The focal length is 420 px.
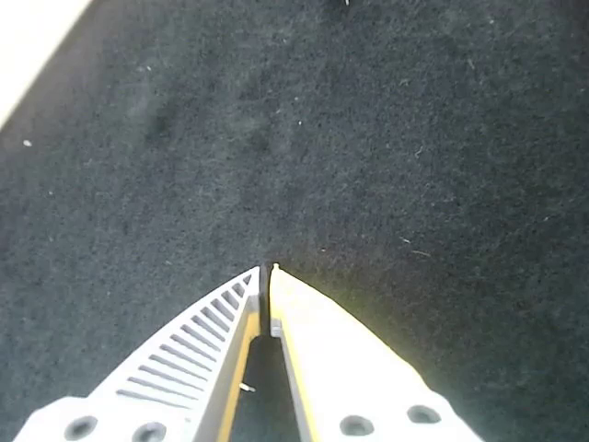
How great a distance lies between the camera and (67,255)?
5.14 inches

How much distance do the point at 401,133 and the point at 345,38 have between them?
0.037m

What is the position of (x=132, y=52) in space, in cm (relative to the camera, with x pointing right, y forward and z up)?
(-5.0, 13.9, 5.4)

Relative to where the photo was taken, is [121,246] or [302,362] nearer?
[302,362]

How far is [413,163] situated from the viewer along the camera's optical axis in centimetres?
13.6

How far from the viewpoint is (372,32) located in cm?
13.9

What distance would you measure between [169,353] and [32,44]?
11.3 cm

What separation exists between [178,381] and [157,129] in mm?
83

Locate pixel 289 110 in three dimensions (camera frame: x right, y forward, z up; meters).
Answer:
(0.002, 0.138, 0.035)

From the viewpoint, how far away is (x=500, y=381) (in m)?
0.125

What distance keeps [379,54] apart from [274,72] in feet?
0.115

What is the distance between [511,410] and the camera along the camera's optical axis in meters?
0.125

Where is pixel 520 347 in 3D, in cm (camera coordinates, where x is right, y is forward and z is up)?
(7.3, 12.9, -4.0)

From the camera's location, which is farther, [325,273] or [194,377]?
[325,273]

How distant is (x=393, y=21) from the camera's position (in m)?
0.139

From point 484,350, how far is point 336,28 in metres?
0.112

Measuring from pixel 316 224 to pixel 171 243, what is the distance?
46 mm

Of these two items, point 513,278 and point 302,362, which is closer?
point 302,362

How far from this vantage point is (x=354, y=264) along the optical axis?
0.438 ft

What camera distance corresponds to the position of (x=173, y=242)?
129mm

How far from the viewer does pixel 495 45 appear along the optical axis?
0.446 feet
